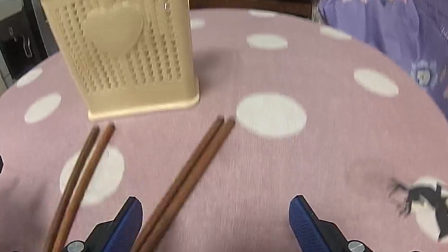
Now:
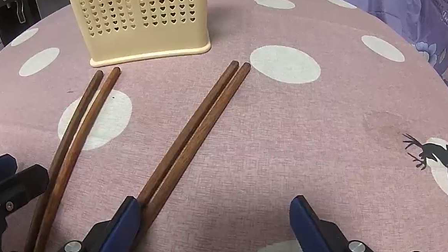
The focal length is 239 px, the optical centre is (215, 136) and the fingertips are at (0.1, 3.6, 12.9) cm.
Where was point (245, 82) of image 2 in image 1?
[229, 138]
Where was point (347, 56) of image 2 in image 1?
[335, 99]
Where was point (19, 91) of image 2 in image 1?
[24, 138]
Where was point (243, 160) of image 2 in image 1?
[221, 220]
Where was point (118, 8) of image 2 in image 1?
[108, 66]
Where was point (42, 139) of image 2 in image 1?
[46, 190]
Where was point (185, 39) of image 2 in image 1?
[174, 94]
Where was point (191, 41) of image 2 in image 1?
[179, 95]
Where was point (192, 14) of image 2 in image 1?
[178, 71]
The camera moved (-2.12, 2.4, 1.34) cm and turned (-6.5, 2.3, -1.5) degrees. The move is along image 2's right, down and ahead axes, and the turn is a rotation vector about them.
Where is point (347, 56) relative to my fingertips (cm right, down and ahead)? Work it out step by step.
Match in image 1: (335, 99)
Lens distortion: too large to triangulate
Depth ≈ 23.4 cm
Right of the camera ≈ 15.2 cm
Down from the camera ≈ -9.2 cm
From the fingertips = (right, down, depth) - fingertips = (15.2, -9.2, 23.4) - (0.1, 3.6, 12.9) = (15.1, -12.8, 10.5) cm
Is that point where the fingertips would close? no
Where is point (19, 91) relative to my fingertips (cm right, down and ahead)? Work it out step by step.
Match in image 1: (24, 138)
Lens distortion: too large to triangulate
Depth ≈ 21.0 cm
Right of the camera ≈ -23.5 cm
Down from the camera ≈ -5.3 cm
From the fingertips = (right, down, depth) - fingertips = (-23.5, -5.3, 21.0) - (0.1, 3.6, 12.9) = (-23.6, -8.9, 8.1) cm
Is that point where the fingertips would close? no
